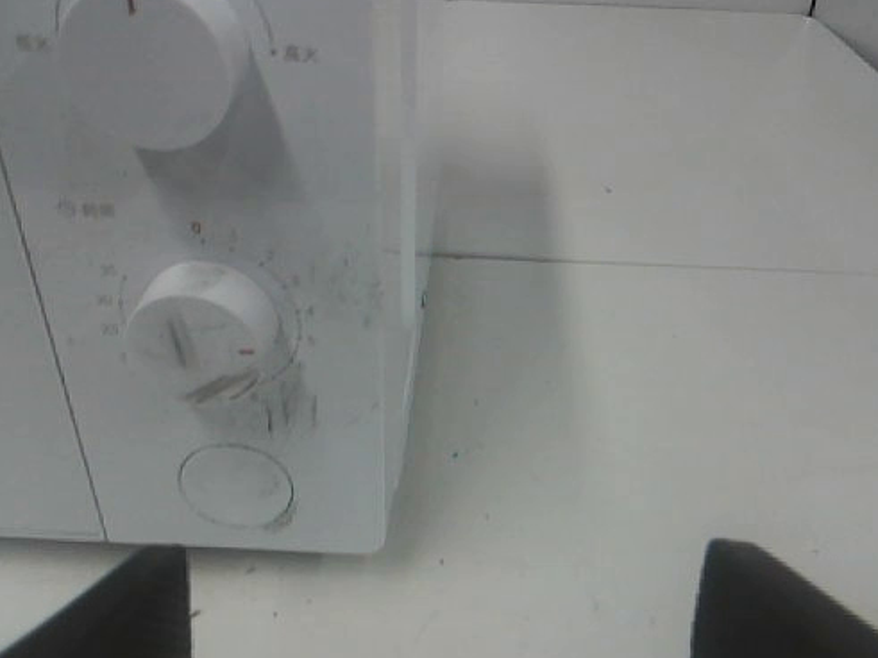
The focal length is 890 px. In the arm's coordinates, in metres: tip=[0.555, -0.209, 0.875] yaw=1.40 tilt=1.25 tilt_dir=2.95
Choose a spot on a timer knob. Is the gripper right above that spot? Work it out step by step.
Timer knob: at (202, 335)
Going straight down, the gripper lands: below the picture
Offset right in the picture ≈ -0.058 m
Offset up in the picture ≈ 0.114 m
Picture right, in the arm's axes = (cos(yaw), sin(yaw)) = (cos(1.40), sin(1.40)) = (0.170, 0.985)
Picture up, in the arm's axes = (-sin(yaw), cos(yaw)) = (-0.985, 0.170)
Move = offset right × picture right + offset up × picture up = -0.058 × (0.170, 0.985) + 0.114 × (-0.985, 0.170) = (-0.122, -0.038) m
Goal = tip + move = (0.555, -0.209) + (-0.122, -0.038) = (0.433, -0.247) m
Distance to move = √((-0.122)² + (-0.038)²) = 0.128 m
Lined up (within 0.02 m)? 0.128 ≥ 0.02, so no
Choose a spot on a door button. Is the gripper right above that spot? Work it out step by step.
Door button: at (238, 487)
Going straight down, the gripper lands: below the picture
Offset right in the picture ≈ -0.056 m
Offset up in the picture ≈ 0.123 m
Picture right, in the arm's axes = (cos(yaw), sin(yaw)) = (cos(1.40), sin(1.40)) = (0.170, 0.985)
Picture up, in the arm's axes = (-sin(yaw), cos(yaw)) = (-0.985, 0.170)
Move = offset right × picture right + offset up × picture up = -0.056 × (0.170, 0.985) + 0.123 × (-0.985, 0.170) = (-0.131, -0.034) m
Goal = tip + move = (0.555, -0.209) + (-0.131, -0.034) = (0.424, -0.243) m
Distance to move = √((-0.131)² + (-0.034)²) = 0.135 m
Lined up (within 0.02 m)? 0.135 ≥ 0.02, so no
